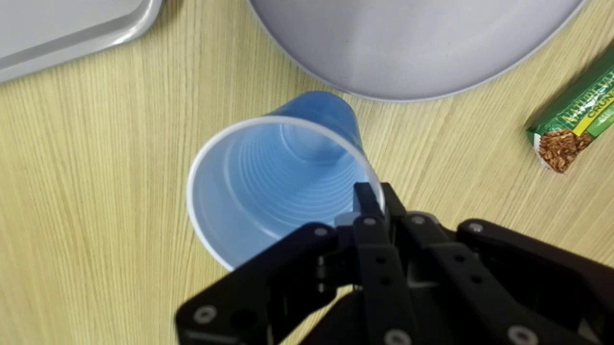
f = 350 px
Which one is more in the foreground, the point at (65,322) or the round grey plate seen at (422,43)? the round grey plate seen at (422,43)
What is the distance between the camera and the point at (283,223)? approx. 0.208 m
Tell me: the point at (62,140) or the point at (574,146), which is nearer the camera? the point at (574,146)
